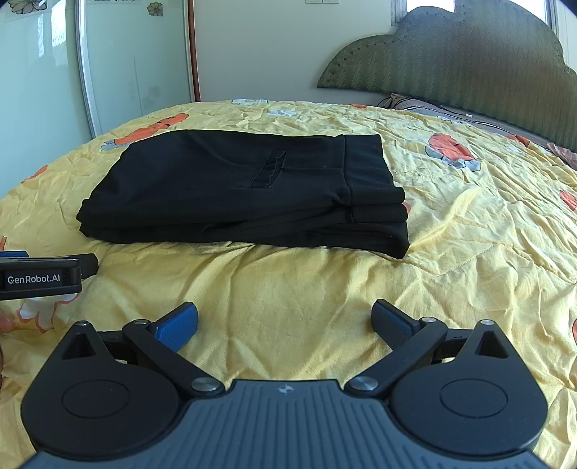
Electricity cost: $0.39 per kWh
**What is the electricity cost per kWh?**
$0.39 per kWh

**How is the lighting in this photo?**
Bright and even

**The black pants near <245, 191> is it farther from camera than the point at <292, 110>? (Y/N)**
N

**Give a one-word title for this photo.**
Laundry

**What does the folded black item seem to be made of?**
It seems to be made of soft fabric.

